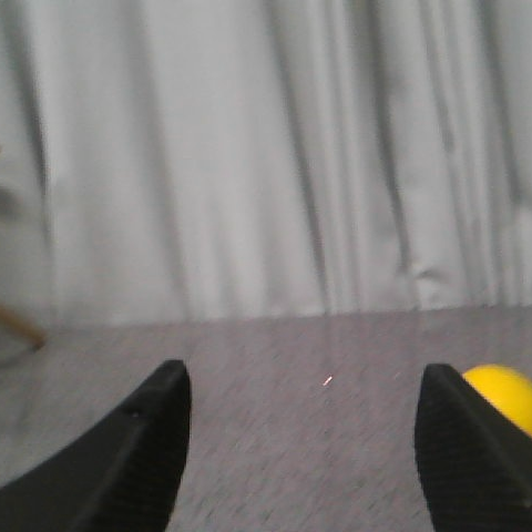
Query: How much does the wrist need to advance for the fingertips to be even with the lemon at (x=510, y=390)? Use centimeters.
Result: 22.3 cm
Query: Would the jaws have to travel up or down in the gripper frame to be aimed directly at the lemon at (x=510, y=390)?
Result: down
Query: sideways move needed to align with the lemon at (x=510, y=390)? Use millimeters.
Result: 144 mm right
